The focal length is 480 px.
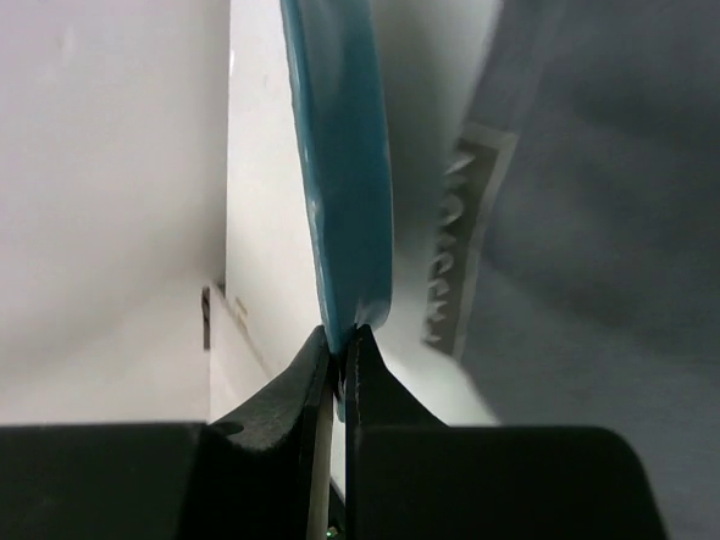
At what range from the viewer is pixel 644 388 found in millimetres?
143

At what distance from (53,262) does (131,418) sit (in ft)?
0.81

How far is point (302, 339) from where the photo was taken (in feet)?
1.22

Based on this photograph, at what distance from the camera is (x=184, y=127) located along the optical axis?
1.427 feet

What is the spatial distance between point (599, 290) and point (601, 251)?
0.01 m

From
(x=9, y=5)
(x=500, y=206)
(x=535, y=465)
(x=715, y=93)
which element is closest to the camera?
(x=535, y=465)

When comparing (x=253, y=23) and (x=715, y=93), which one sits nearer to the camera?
(x=715, y=93)

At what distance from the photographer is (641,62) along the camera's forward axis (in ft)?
0.41

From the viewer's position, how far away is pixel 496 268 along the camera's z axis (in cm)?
18.3

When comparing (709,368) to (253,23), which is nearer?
(709,368)

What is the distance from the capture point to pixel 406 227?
0.23 meters

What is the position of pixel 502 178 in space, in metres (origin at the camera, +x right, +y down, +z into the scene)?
(0.051, -0.033, 0.172)

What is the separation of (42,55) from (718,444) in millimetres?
452

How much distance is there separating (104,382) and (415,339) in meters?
0.45

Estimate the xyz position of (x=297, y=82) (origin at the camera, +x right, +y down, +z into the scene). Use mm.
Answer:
(-13, -40, 103)

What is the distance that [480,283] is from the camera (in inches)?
7.54

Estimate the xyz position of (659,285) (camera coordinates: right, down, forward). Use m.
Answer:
(0.084, 0.004, 0.134)

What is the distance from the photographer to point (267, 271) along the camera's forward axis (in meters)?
0.41

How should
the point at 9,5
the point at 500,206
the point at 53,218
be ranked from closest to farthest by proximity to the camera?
the point at 500,206
the point at 9,5
the point at 53,218

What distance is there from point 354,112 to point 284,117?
0.718 feet

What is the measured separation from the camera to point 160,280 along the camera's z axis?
1.677ft

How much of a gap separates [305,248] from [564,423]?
210 mm

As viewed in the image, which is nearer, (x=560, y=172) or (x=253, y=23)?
(x=560, y=172)
